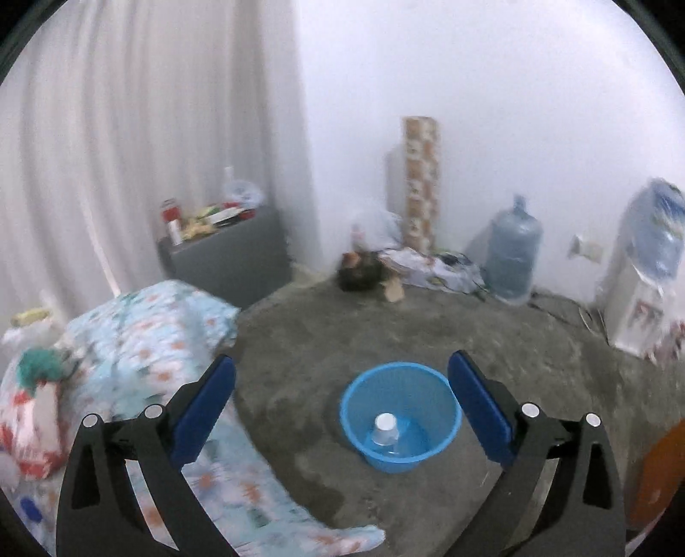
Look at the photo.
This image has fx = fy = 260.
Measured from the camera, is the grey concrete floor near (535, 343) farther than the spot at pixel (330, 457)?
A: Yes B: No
A
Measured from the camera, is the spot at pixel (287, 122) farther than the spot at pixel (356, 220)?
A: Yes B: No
B
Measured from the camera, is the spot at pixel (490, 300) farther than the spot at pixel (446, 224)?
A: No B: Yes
A
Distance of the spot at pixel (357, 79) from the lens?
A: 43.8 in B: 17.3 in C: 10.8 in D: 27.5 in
A
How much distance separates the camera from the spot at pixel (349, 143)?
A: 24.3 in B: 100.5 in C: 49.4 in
C
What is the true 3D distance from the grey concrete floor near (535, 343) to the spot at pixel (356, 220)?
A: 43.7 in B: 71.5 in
A
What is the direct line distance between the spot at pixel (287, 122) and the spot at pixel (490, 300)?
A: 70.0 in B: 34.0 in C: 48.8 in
C
